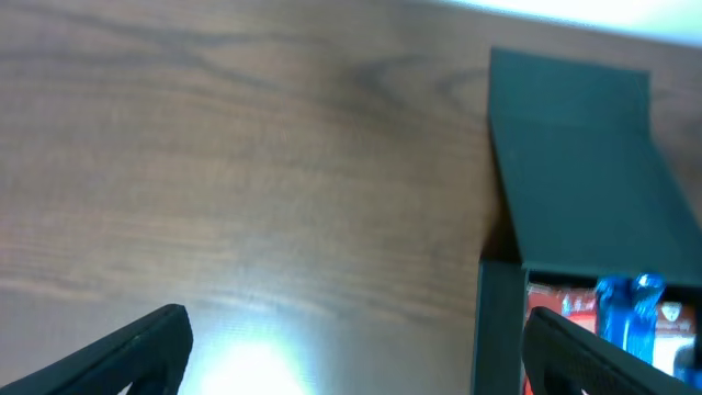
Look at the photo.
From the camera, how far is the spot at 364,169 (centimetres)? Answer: about 37.6 centimetres
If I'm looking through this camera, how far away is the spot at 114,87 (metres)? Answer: about 0.357 metres
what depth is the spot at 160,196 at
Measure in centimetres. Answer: about 35.1 centimetres
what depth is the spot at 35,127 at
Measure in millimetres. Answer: about 345 millimetres
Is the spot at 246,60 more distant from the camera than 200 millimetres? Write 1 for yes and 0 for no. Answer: 1
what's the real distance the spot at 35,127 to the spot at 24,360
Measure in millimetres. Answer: about 218 millimetres
